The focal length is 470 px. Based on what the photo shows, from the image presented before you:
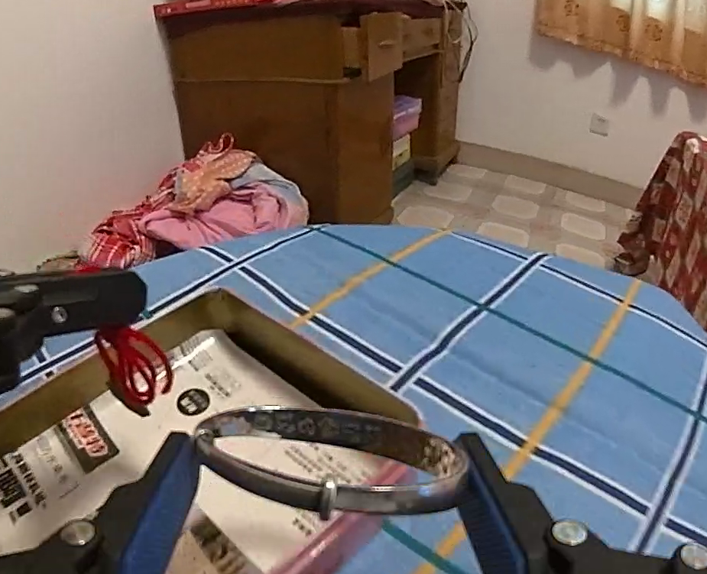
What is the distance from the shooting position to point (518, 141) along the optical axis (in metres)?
2.039

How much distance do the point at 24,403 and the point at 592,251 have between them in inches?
69.11

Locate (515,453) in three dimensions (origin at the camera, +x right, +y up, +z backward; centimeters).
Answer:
(8.2, -8.1, -21.3)

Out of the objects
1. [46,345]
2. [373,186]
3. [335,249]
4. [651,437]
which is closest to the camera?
[651,437]

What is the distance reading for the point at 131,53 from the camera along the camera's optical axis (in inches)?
42.58

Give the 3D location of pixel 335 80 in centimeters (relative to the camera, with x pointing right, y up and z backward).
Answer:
(-3.5, 49.8, -105.3)

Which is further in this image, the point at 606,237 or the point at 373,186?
the point at 606,237

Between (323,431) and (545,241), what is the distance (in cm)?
166.6

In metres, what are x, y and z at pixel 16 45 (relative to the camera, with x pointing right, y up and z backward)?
(-0.753, 0.579, -0.763)

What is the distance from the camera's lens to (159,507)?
8.0 centimetres

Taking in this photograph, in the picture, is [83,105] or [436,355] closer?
[436,355]

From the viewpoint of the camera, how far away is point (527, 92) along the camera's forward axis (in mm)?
1885

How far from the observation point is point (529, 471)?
204 millimetres

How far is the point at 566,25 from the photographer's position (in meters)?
1.578

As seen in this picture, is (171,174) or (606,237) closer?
(171,174)

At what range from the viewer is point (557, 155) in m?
1.984

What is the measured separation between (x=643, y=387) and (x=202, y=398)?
25.6cm

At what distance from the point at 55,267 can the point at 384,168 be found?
985 mm

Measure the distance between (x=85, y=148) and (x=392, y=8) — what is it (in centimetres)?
90.7

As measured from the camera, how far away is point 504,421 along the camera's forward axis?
0.749 feet

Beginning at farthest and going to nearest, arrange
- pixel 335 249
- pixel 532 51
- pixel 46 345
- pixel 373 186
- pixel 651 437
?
1. pixel 532 51
2. pixel 373 186
3. pixel 335 249
4. pixel 46 345
5. pixel 651 437

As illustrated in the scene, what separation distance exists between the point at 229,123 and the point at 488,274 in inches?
44.24

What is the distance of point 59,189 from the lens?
1018mm
